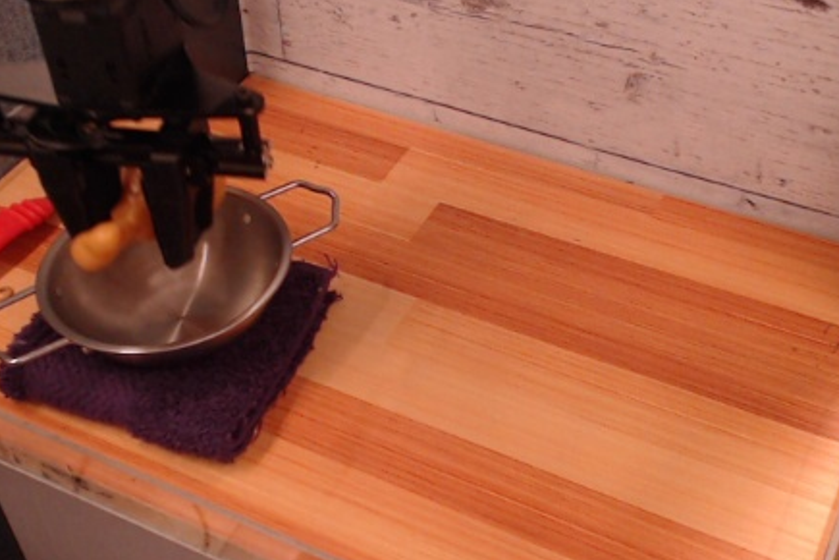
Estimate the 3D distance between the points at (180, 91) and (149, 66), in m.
0.013
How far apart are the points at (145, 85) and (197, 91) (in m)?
0.017
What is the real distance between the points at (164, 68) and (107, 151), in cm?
3.4
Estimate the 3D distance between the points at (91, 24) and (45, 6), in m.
0.016
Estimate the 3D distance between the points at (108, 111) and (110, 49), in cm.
2.3
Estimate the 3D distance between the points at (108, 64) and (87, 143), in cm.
4.1
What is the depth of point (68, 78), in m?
0.372
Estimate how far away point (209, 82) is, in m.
0.387
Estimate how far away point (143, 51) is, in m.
0.376
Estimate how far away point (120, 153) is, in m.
0.398
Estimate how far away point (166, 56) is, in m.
0.396
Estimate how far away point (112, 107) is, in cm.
37.7
